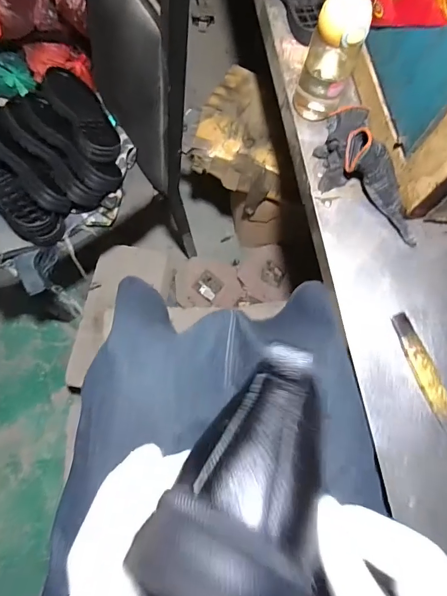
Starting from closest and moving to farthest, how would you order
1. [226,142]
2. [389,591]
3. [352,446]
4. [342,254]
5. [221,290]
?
[389,591] < [352,446] < [342,254] < [226,142] < [221,290]

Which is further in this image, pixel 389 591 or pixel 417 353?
pixel 417 353

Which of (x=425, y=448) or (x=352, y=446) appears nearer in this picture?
(x=352, y=446)

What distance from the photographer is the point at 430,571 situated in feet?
0.694

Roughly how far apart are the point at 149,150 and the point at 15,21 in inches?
27.08

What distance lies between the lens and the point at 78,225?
2.760ft

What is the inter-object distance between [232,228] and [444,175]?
901 mm

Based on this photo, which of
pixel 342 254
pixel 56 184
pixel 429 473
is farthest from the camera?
pixel 56 184

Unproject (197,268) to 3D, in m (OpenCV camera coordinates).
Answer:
(-0.083, -0.100, 1.232)

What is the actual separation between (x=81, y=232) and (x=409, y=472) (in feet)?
2.445

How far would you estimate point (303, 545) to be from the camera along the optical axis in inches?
7.72

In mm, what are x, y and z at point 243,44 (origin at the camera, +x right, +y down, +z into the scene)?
(87, -1088, 1567)

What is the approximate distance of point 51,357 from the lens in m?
1.193

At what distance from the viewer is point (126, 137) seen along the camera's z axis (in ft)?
2.776

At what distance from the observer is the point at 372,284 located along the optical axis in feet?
1.908

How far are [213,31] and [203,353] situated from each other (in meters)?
1.644

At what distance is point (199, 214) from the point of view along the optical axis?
1.330 meters

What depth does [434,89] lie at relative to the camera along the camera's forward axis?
1.521 feet

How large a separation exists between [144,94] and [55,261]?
1.291ft

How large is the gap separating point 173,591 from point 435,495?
0.456 metres

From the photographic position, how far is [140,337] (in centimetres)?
41.0

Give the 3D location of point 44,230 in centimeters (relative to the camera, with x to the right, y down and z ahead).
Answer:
(-36.7, -14.3, 78.9)

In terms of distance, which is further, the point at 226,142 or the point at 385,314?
the point at 226,142
